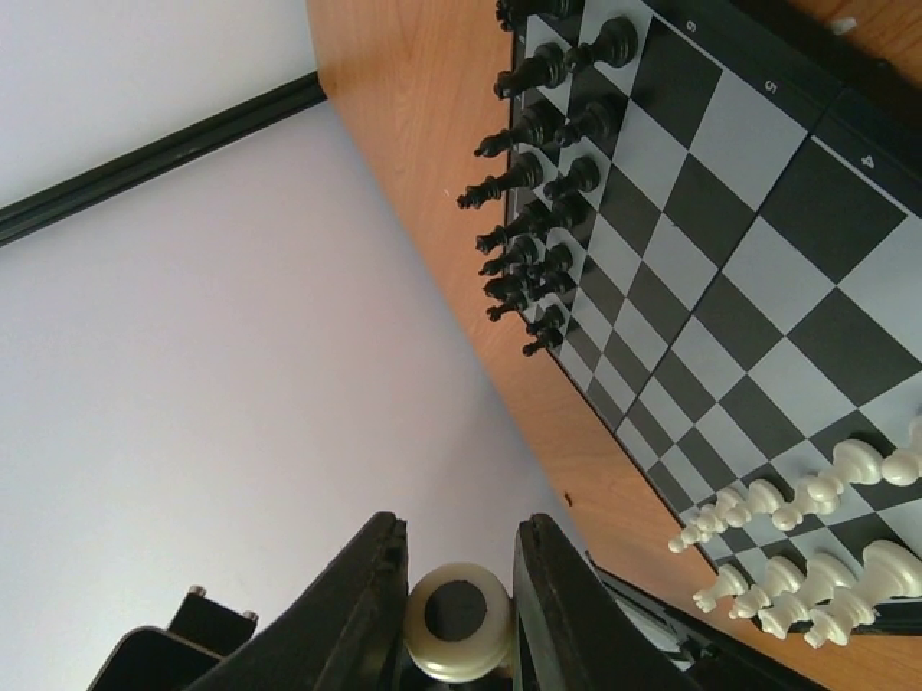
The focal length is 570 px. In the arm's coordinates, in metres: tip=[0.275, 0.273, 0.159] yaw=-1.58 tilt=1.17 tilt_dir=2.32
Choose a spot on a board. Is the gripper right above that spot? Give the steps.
Board: pixel (744, 324)
Where the gripper would land: (469, 534)
Gap right in the image ≈ -0.019 m (as if seen from straight overhead; perspective puts the point's pixel right of the landing spot)
Gap up in the image ≈ -0.090 m (as if seen from straight overhead; perspective puts the point's pixel above the landing spot)
Image right, in the arm's axes = (cos(yaw), sin(yaw)) = (cos(-1.58), sin(-1.58)) = (-0.009, -1.000)
Image up, in the arm's axes = (-sin(yaw), cos(yaw)) = (1.000, -0.009)
Move = gap right × image right + gap up × image up = -0.019 × (-0.009, -1.000) + (-0.090) × (1.000, -0.009) = (-0.090, 0.020) m
New position = tip + move = (0.275, 0.273) + (-0.090, 0.020) = (0.185, 0.293) m
Distance to move = √((-0.090)² + 0.020²) = 0.092 m
Lined up (within 0.02 m)? 0.092 ≥ 0.02, so no
